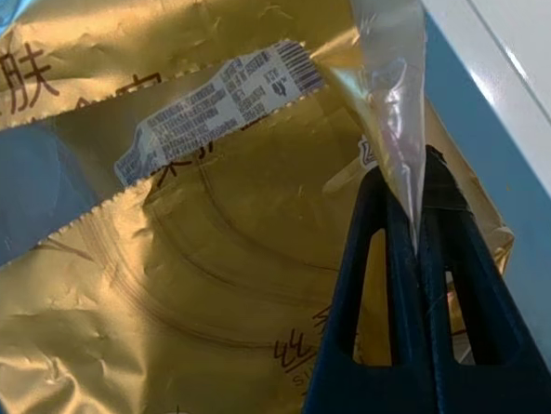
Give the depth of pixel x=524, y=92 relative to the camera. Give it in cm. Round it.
26 centimeters.
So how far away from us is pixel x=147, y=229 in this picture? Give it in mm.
140 millimeters.
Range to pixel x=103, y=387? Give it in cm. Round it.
15 centimeters.
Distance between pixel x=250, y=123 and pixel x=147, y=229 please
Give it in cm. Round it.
3 centimeters.
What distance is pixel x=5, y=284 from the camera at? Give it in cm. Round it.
15 centimeters.
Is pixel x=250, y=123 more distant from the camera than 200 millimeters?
No.
